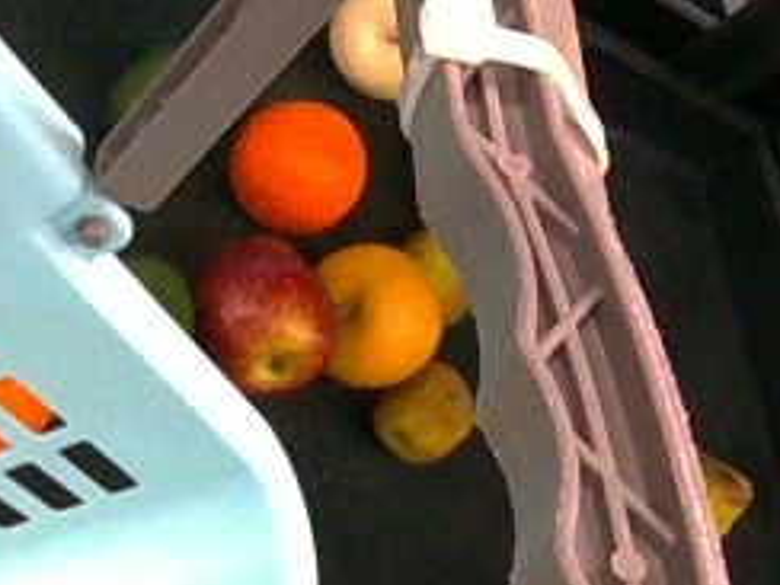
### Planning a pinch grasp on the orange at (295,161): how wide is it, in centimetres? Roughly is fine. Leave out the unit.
8

